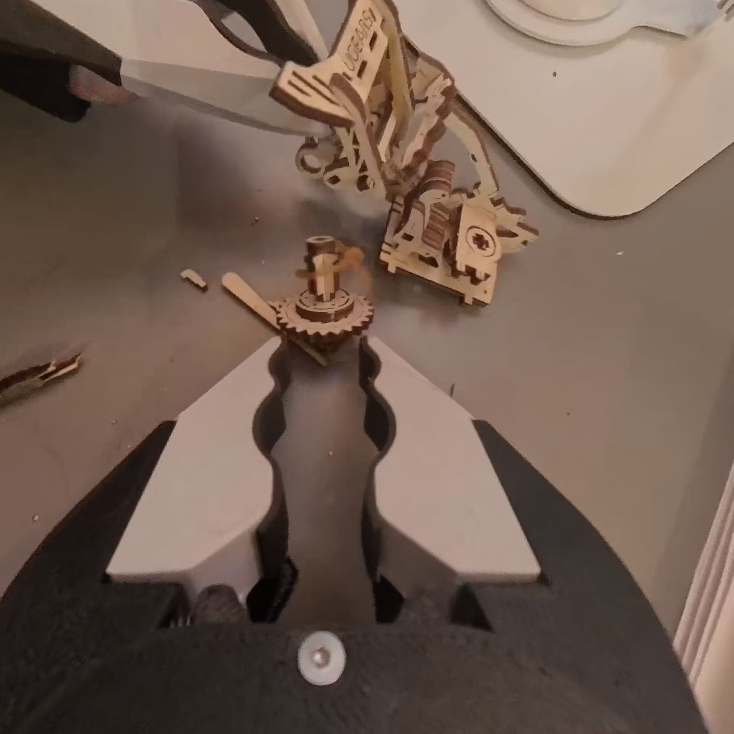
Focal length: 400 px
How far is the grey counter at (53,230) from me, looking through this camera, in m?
About 0.15 m from the camera.
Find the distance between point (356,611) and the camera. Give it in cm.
Depth: 13 cm.
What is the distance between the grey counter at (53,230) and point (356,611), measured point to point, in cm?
roughly 18 cm
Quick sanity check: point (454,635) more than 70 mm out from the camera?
no
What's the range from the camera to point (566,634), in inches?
It's 2 in away.
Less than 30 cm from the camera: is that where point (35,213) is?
yes
